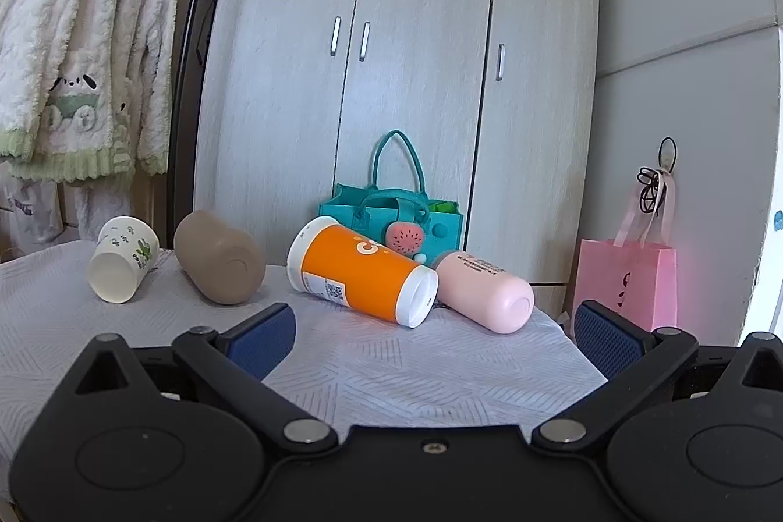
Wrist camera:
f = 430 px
Question: Which direction word would mislead someone about where the orange cup at (332,263) is relative to the small white printed cup at (128,244), left or right?
a) left
b) right
Answer: a)

Question: Switching this landscape shot to portrait by rotating it 90 degrees to the left, is the small white printed cup at (128,244) above or below the orange cup at (332,263)?
a) above
b) below
Answer: b)

Question: The pink paper bag at (630,276) lands on which side, right or left, if the image is flipped side-to-side?
a) left
b) right
Answer: a)

